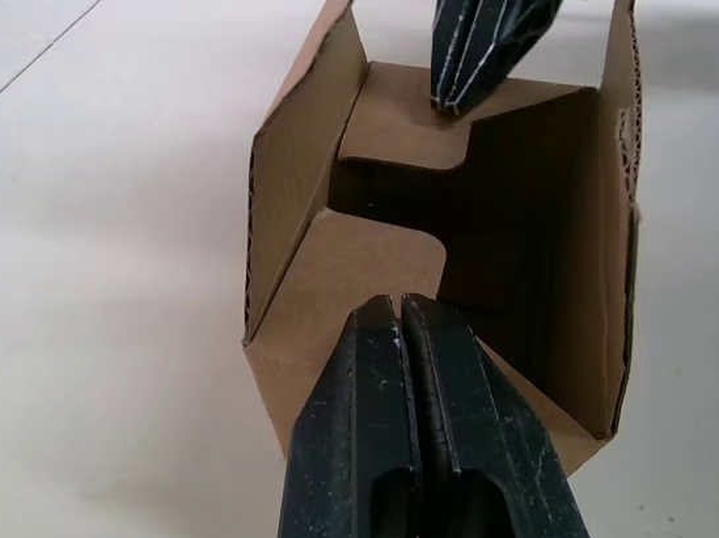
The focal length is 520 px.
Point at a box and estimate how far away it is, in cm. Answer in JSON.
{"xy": [337, 174], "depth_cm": 13.9}
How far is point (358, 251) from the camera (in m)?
0.121
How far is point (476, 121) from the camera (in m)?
0.136
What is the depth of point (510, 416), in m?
0.063
